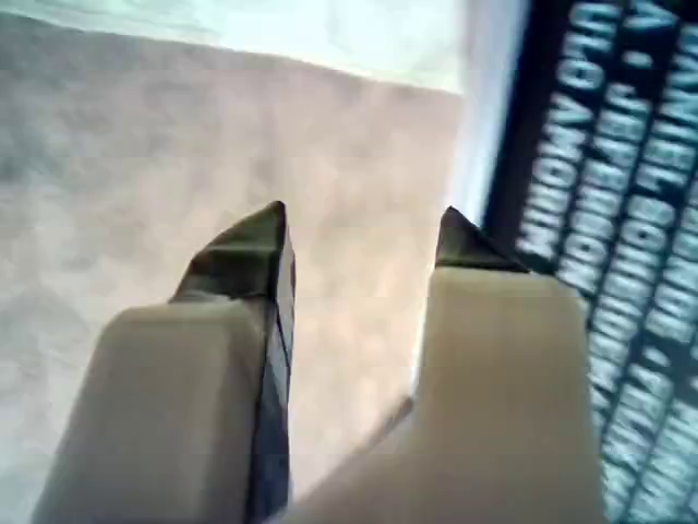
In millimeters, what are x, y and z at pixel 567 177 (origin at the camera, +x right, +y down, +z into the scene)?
(195, -102, 513)

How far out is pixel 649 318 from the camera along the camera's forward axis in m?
0.507

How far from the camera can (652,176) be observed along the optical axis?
0.479 m

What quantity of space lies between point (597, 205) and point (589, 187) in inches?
0.73

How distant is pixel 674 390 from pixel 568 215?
0.625 feet

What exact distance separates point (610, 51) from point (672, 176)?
120mm

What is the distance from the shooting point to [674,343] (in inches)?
19.72

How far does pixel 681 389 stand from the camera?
0.506 m

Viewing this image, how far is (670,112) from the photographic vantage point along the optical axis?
461 mm

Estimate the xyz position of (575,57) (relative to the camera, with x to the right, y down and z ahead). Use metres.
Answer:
(0.192, -0.203, 0.485)

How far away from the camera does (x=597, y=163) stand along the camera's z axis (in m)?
0.498

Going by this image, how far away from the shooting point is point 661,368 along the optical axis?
1.677ft

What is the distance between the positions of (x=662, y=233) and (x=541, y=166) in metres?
0.123

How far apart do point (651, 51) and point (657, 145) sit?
7.8 cm

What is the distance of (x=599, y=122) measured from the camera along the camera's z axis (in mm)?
489

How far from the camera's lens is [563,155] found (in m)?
0.510

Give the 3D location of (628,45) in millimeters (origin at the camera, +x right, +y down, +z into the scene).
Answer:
(230, -205, 463)
